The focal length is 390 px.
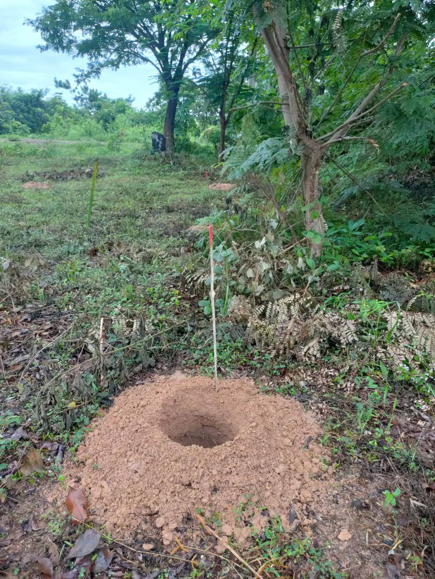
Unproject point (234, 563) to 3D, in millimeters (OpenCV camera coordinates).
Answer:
(71, 1174, 1662)

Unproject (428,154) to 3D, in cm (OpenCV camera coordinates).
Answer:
(220, -141, 406)

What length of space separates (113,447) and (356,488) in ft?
4.30

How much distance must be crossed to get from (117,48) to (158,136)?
307 cm

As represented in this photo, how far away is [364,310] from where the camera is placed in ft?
9.21

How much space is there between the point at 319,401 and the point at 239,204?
92.0 inches

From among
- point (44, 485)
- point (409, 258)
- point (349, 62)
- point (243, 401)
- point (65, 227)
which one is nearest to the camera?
point (44, 485)

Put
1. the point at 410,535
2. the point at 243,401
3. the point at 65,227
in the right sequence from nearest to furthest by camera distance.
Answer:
the point at 410,535 < the point at 243,401 < the point at 65,227

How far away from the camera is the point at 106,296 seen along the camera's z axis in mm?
3789

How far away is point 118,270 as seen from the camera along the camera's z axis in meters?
4.39

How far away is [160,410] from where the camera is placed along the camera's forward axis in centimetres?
244

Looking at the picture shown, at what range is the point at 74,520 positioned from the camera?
1.84 metres

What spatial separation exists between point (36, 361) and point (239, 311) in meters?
1.62

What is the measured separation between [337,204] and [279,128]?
5.08 ft

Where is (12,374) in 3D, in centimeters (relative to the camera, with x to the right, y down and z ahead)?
(-153, 63, 290)

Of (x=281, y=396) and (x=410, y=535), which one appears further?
(x=281, y=396)

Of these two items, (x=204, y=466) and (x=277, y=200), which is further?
(x=277, y=200)

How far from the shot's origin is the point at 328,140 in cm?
332

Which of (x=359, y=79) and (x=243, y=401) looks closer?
(x=243, y=401)

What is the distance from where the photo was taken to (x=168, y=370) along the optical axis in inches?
116

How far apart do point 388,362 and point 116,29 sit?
1405cm

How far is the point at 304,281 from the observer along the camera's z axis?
3355 millimetres

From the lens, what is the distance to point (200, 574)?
5.35ft
